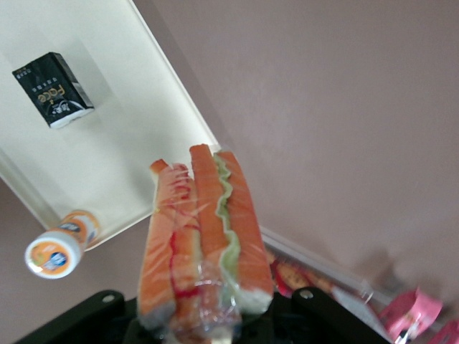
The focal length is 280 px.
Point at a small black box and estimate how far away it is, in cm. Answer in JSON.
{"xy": [54, 89], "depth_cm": 31.6}
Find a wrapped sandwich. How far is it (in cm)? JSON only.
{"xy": [204, 240], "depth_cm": 9.4}
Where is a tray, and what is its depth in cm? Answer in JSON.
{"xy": [122, 165], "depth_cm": 38.0}
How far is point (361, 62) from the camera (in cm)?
37.7
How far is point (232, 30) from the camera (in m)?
0.351
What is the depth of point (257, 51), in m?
0.361
